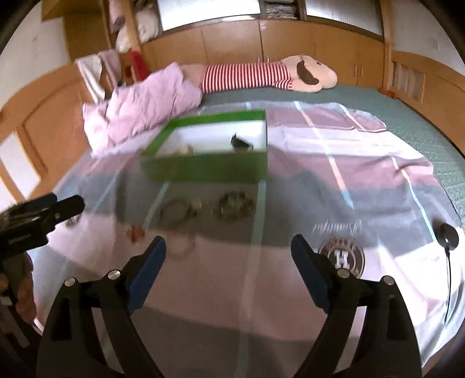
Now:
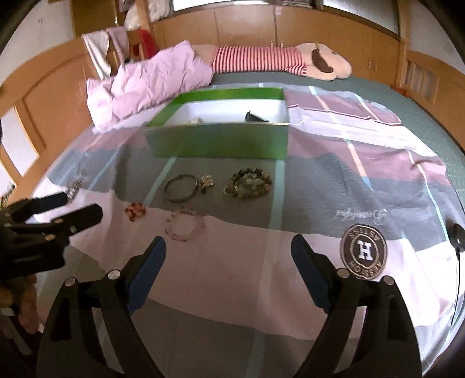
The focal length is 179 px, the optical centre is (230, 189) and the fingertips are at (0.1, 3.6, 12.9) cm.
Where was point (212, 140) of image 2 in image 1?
[200, 167]
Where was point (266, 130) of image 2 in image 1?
[248, 156]
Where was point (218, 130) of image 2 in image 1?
[205, 158]
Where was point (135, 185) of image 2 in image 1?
[134, 208]
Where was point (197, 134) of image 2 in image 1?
[187, 161]
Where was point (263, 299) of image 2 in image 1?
[246, 306]
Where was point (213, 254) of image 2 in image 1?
[203, 269]
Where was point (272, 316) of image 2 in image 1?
[254, 322]
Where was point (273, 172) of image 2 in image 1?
[255, 194]
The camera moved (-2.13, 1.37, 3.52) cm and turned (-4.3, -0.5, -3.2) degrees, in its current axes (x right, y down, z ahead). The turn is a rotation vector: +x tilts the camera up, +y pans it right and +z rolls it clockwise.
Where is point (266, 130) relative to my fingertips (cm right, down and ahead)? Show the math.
Match in image 1: (248, 156)
Lens distortion: too large to triangulate
Depth ≈ 26.4 cm
Right of the camera ≈ 5.7 cm
Down from the camera ≈ -9.1 cm
Offset = (right, down, depth) - fingertips = (5.7, -9.1, 26.4) - (0.1, 3.6, 12.9) = (5.6, -12.7, 13.5) cm
Is that point where the fingertips would close? no
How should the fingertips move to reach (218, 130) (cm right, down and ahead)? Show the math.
Match in image 1: (205, 158)
Lens distortion: too large to triangulate
Depth ≈ 28.1 cm
Right of the camera ≈ -1.9 cm
Down from the camera ≈ -9.5 cm
Offset = (right, down, depth) - fingertips = (-1.9, -9.5, 28.1) - (0.1, 3.6, 12.9) = (-2.0, -13.1, 15.2) cm
Is that point where the fingertips would close? no
